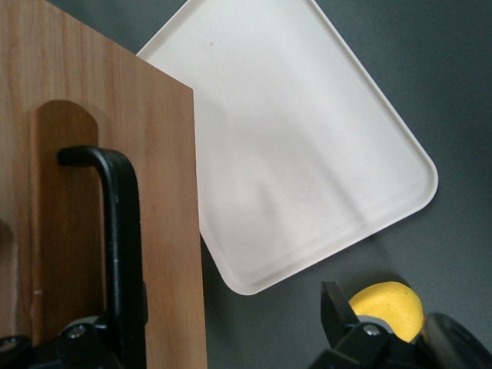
The lateral correction needed for the handle at (124, 254) is to the left.
